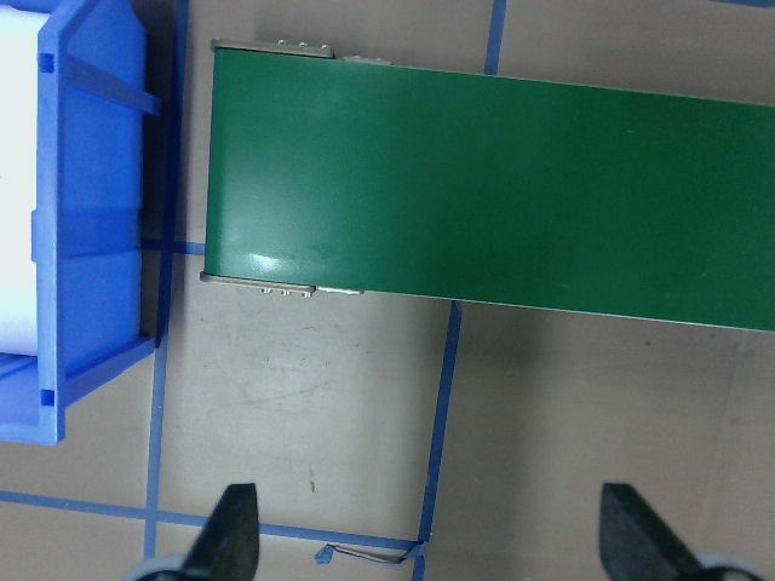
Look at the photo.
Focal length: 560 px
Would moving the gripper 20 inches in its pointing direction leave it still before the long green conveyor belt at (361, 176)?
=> no
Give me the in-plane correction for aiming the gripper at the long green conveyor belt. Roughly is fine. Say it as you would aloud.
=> one inch to the left, then four inches up
